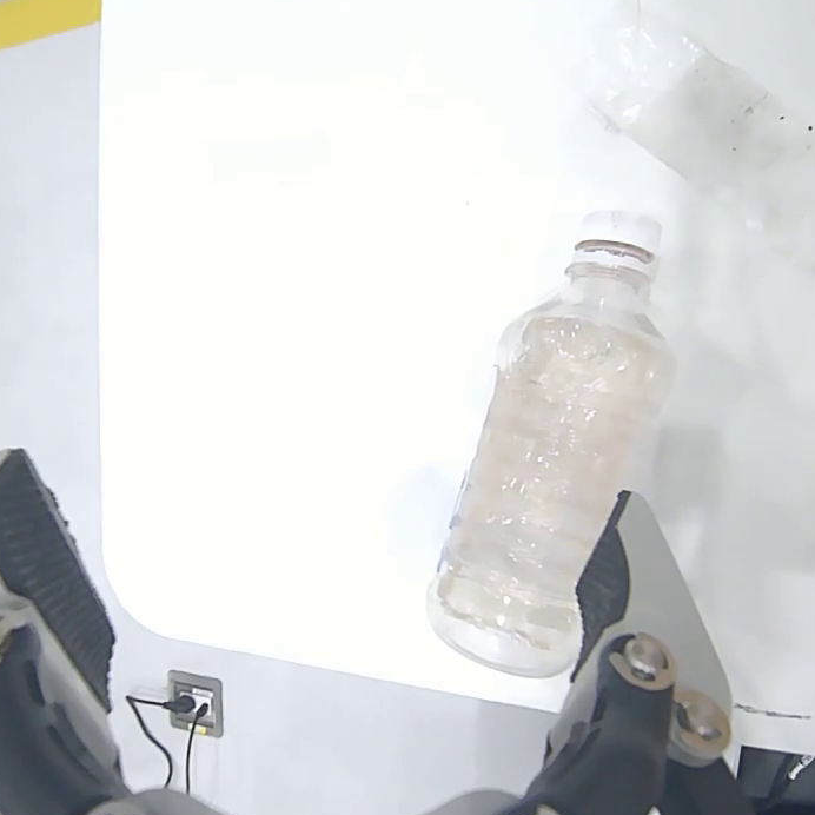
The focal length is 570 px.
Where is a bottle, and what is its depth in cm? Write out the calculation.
Position in the image: (582, 366)
Opposite edges: (483, 663), (636, 215)
Size in the image = √((636 − 483)² + (663 − 215)²) = 473 px
True size ≈ 17.9 cm
Depth = focal length × true size / size in the image = 570 × 17.9 / 473 = 21.6 cm
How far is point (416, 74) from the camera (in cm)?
26.1
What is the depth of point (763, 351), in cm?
22.9
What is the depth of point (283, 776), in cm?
101.3
